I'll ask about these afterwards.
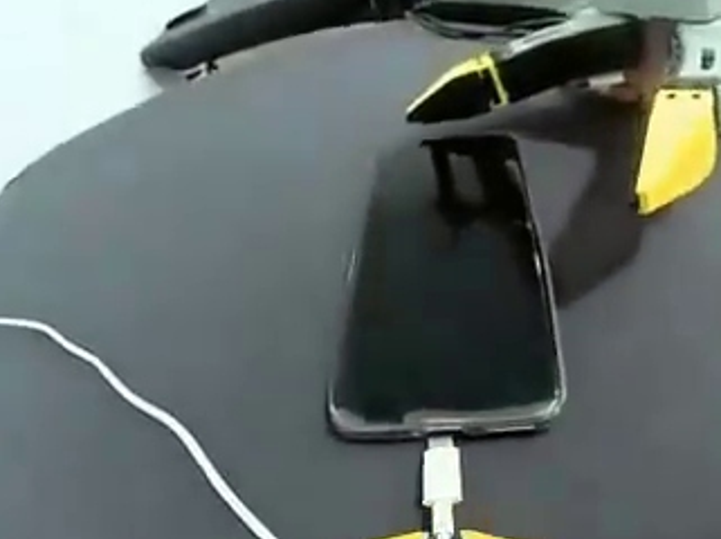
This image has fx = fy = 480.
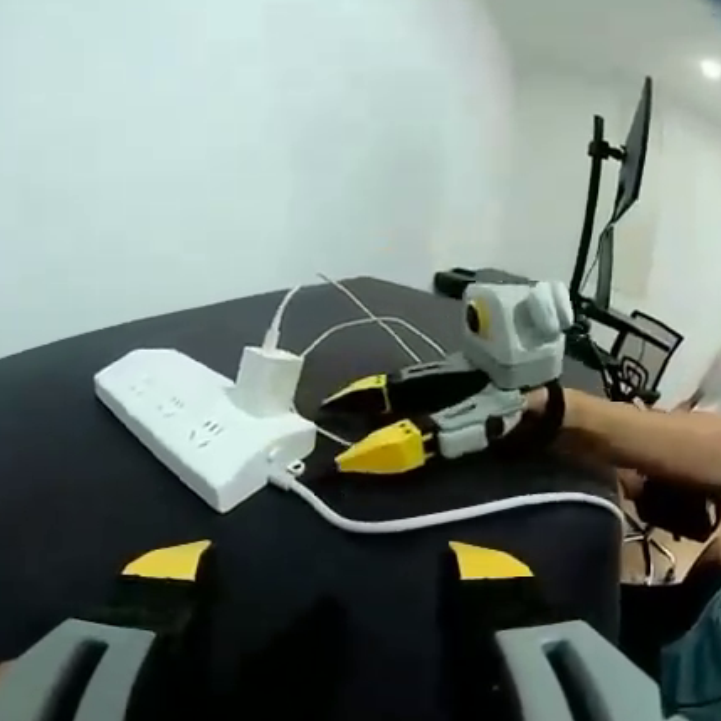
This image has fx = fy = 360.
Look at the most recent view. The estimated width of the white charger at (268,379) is 1.8 inches.
